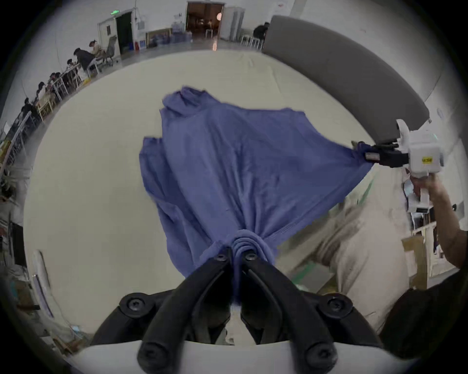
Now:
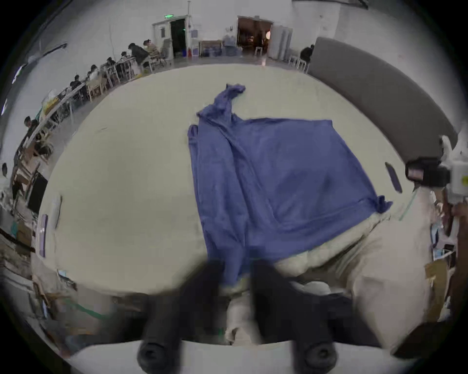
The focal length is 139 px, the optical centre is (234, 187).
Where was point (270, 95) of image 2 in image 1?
[226, 85]
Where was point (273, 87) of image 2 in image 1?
[228, 74]
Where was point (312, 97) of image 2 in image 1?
[272, 80]
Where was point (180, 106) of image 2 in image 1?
[129, 116]
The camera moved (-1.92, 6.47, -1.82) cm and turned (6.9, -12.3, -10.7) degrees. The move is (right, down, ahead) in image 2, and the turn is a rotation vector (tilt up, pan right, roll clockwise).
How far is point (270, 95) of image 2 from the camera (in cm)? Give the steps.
In image 1: (226, 85)
Lens distortion: too large to triangulate
Estimated depth ≈ 54.2 cm
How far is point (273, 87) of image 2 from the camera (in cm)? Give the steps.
In image 1: (228, 74)
Lens distortion: too large to triangulate
Estimated depth ≈ 61.5 cm
